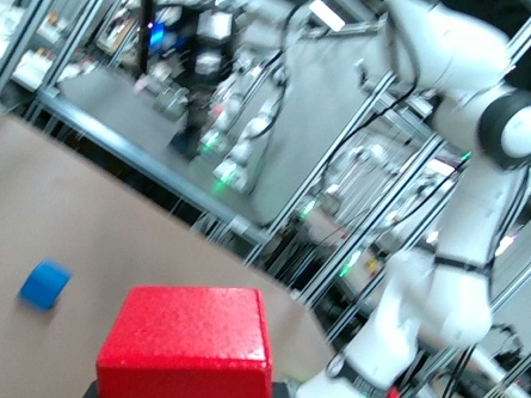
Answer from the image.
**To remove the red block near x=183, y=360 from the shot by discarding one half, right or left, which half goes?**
Left.

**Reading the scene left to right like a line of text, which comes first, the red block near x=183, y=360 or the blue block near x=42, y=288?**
The blue block.

